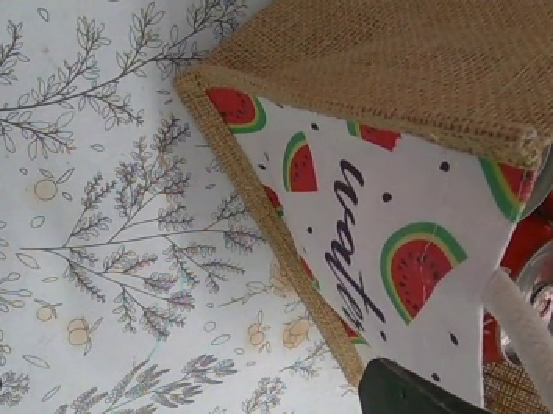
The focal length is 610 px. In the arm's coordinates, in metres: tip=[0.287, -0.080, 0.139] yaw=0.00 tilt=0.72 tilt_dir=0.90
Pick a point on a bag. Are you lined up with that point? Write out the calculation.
Bag: pixel (391, 97)
Where the gripper would land if it went straight down: (34, 246)
Gap right in the image: about 0.085 m
Gap up in the image: about 0.062 m
Image right, in the arm's axes = (cos(yaw), sin(yaw)) = (cos(0.00), sin(0.00)) = (1.000, 0.000)
Image up, in the arm's axes = (-sin(yaw), cos(yaw)) = (0.000, 1.000)
Move = gap right * image right + gap up * image up = 0.085 * (1.000, 0.000) + 0.062 * (0.000, 1.000) = (0.085, 0.062) m
Goal = tip + move = (0.287, -0.080) + (0.085, 0.062) = (0.372, -0.018) m
Length of the move = sqrt(0.085^2 + 0.062^2) = 0.105 m
Lined up (within 0.02 m)? 0.105 >= 0.02, so no
